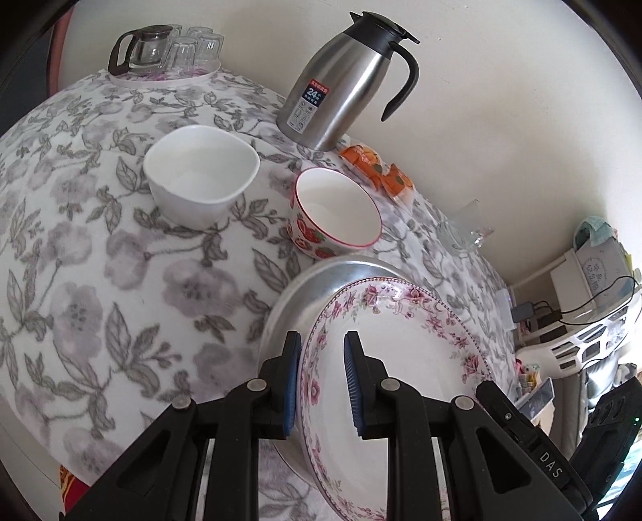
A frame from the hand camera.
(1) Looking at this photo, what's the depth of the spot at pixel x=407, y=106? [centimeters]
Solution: 41.7cm
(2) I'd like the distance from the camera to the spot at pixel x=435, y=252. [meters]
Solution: 0.437m
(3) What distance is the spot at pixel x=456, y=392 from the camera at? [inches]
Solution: 6.6in
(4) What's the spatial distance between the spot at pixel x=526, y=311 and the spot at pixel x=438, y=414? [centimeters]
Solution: 62.7cm
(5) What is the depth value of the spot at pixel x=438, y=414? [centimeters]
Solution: 6.7cm
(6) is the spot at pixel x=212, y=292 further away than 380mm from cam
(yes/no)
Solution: no
